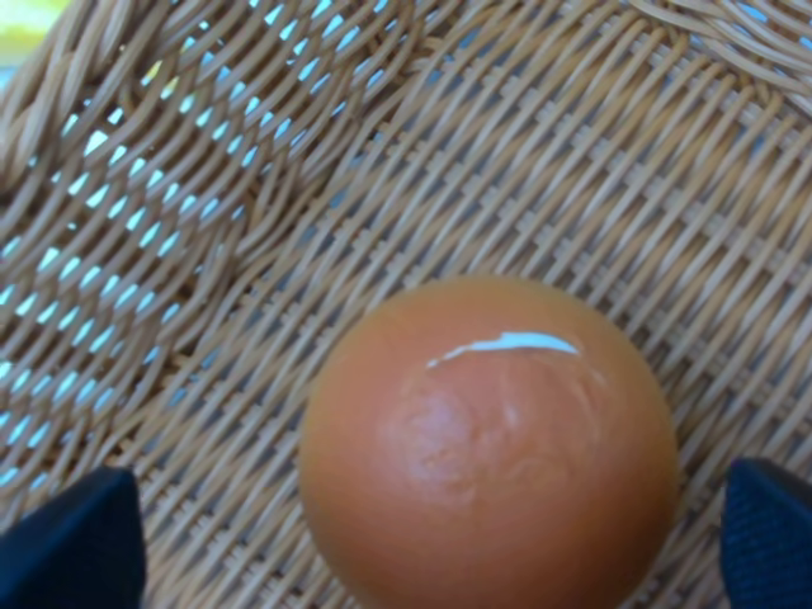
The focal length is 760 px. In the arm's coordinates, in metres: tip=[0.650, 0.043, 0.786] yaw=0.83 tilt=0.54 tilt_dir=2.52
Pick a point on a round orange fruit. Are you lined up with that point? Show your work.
Round orange fruit: at (489, 444)
Going straight down, the gripper lands at: (434, 505)
Gap right in the image ≈ 0.008 m
Gap up in the image ≈ 0.010 m
Image right, in the arm's axes = (cos(yaw), sin(yaw)) = (cos(0.83), sin(0.83)) = (0.675, 0.738)
Image up, in the arm's axes = (-sin(yaw), cos(yaw)) = (-0.738, 0.675)
Move = gap right · image right + gap up · image up = 0.008 · (0.675, 0.738) + 0.010 · (-0.738, 0.675) = (-0.002, 0.013) m
Target = tip + move = (0.650, 0.043) + (-0.002, 0.013) = (0.648, 0.056) m
Distance to move = √((-0.002)² + 0.013²) = 0.013 m
Lined up (within 0.02 m)? 0.013 < 0.02, so yes
